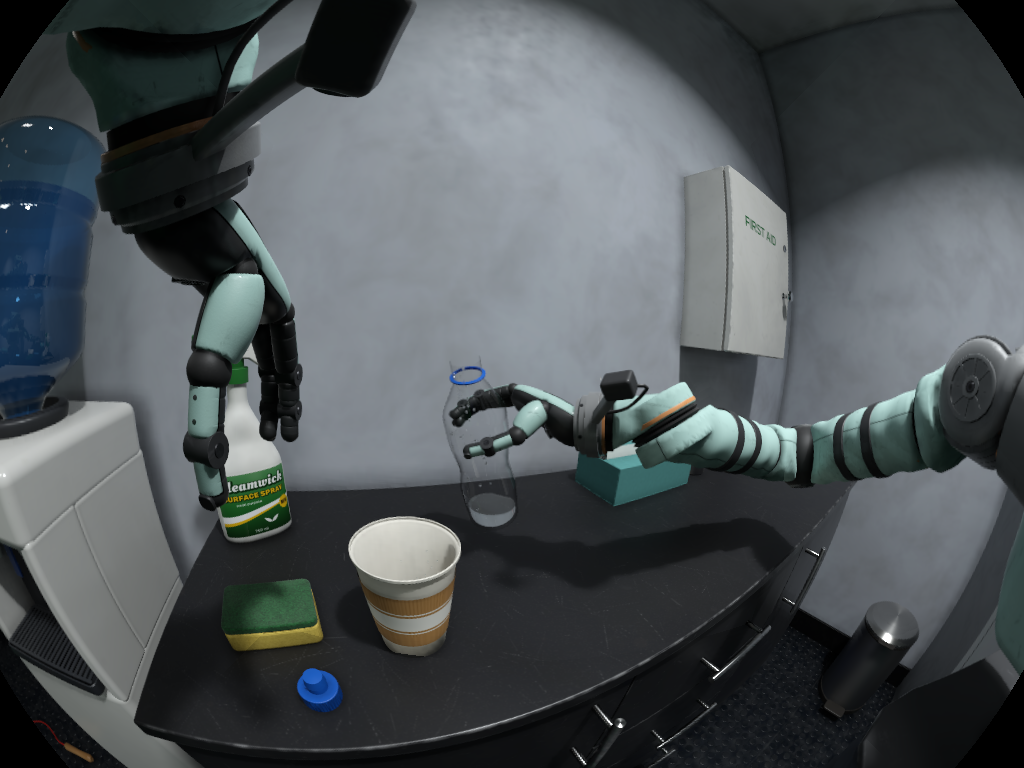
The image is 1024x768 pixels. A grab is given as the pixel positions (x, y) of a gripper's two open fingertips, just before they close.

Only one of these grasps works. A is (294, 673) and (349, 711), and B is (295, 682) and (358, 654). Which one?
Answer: A

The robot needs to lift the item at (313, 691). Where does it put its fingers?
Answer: [[290, 703], [351, 683]]

